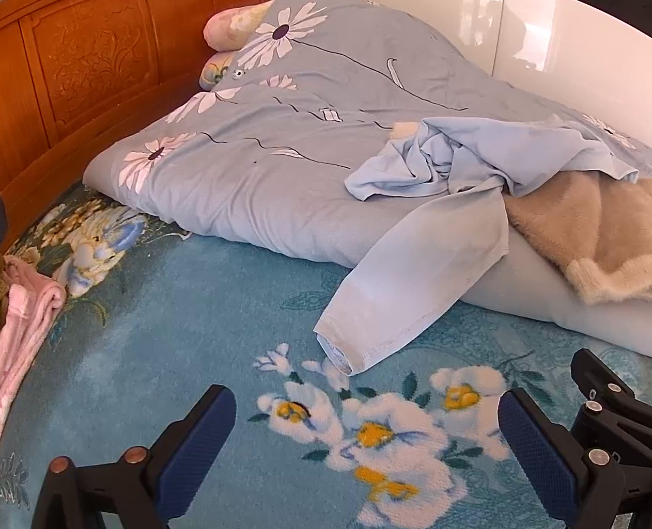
Input: From this vantage point, how far off is pixel (298, 282) (centimetres)?
Output: roughly 31.8 centimeters
Input: Can you tell how far pixel (363, 235) is from the camera (centimetres)?
Output: roughly 29.7 centimeters
Input: Pixel (353, 176) or pixel (392, 81): which one is farther away from the camera?
Output: pixel (392, 81)
Input: What's the distance to pixel (227, 255) from the camera position (centimetres)?
Output: roughly 35.5 centimeters
